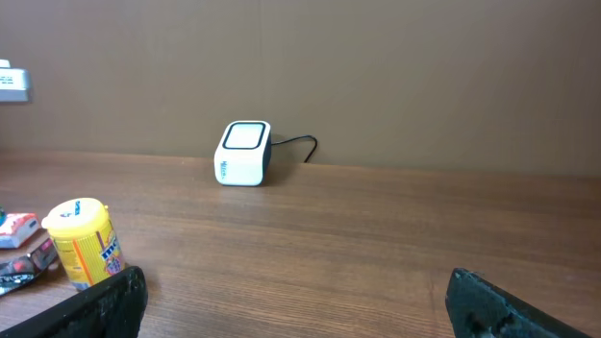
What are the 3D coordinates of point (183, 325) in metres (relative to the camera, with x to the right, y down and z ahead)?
(-0.115, 0.155, 0.304)

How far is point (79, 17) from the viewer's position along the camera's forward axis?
0.634m

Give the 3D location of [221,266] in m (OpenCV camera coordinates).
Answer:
(-0.096, 0.119, 0.379)

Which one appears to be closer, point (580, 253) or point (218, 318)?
point (218, 318)

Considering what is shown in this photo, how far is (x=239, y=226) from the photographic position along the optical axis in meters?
0.455

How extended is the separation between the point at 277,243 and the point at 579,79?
56.2 centimetres

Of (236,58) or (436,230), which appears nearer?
(436,230)

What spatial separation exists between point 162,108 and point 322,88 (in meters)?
0.362

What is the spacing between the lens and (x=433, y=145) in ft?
2.005

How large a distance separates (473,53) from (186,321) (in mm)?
583

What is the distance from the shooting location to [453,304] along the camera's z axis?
0.300 feet

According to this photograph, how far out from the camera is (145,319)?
12.27 inches

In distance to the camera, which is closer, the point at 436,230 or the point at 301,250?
the point at 301,250

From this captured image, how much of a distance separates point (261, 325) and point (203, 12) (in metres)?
0.553

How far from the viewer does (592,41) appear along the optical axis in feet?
1.620

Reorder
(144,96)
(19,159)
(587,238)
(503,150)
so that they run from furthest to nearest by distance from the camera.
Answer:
1. (19,159)
2. (144,96)
3. (503,150)
4. (587,238)

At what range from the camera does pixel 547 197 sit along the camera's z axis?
0.506 meters

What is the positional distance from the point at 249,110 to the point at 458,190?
0.426 m

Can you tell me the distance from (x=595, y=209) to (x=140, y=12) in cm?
85.7

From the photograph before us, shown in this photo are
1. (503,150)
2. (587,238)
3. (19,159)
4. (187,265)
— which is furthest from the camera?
(19,159)

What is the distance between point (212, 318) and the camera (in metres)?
0.311

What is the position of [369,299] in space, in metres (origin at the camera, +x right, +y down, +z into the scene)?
(0.073, 0.137, 0.328)

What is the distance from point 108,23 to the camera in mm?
628
